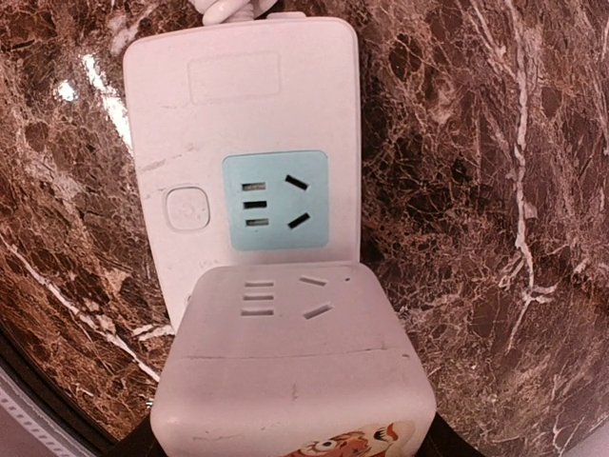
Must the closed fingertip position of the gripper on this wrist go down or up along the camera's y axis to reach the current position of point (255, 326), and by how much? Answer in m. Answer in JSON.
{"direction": "up", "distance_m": 0.030}

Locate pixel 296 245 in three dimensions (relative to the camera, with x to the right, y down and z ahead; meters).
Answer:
(0.000, 0.005, 0.113)

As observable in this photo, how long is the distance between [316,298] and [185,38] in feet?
0.286

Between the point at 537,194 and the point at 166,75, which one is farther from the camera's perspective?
the point at 537,194

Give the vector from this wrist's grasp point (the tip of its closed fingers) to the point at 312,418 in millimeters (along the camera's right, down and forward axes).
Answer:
(2, -20, -44)

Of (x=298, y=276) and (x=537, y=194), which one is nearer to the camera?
(x=298, y=276)

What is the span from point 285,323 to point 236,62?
76 mm

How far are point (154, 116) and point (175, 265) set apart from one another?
0.054m

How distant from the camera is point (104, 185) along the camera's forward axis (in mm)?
133

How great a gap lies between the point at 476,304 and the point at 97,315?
217 mm

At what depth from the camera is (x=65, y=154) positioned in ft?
0.416

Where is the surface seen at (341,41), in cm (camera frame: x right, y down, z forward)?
(1.4, -5.8, 8.9)

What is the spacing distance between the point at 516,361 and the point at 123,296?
0.855 feet

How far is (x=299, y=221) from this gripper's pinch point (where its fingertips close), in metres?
0.057

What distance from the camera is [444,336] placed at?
0.171 m

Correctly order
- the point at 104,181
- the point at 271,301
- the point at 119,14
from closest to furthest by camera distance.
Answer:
1. the point at 271,301
2. the point at 119,14
3. the point at 104,181

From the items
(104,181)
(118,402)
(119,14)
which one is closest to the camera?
(119,14)

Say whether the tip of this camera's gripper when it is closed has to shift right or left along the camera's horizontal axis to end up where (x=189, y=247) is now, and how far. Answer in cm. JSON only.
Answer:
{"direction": "left", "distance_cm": 3.8}

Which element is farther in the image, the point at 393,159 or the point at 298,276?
the point at 393,159

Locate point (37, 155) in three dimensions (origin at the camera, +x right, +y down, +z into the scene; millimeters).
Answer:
(-130, -37, 126)

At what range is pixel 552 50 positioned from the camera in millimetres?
112

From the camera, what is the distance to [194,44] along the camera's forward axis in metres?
0.087

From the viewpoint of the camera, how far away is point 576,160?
0.133 m

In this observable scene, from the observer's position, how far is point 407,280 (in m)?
0.156

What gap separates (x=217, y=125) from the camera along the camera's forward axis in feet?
0.320

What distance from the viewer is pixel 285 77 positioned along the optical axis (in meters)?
0.093

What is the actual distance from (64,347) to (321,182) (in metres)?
0.200
